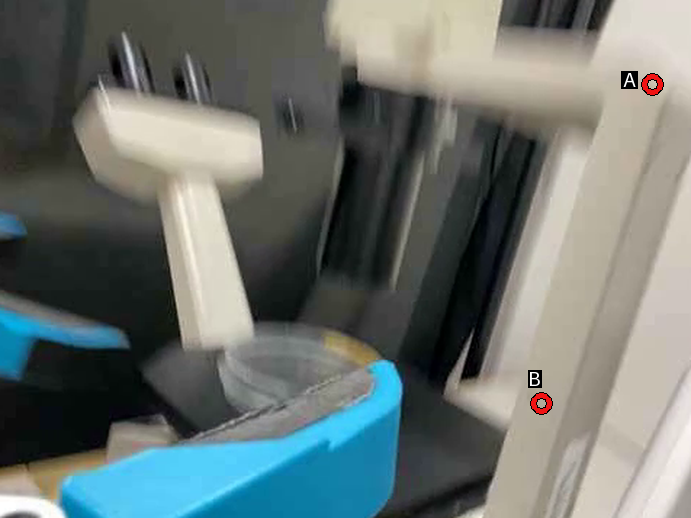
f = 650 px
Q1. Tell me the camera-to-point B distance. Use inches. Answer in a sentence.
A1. In camera coordinates, point B has a depth of 10.3 in.

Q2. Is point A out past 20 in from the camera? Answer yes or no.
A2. no

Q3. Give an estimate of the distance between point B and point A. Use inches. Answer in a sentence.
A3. The segment joining point B and point A has a length of 5.1 in.

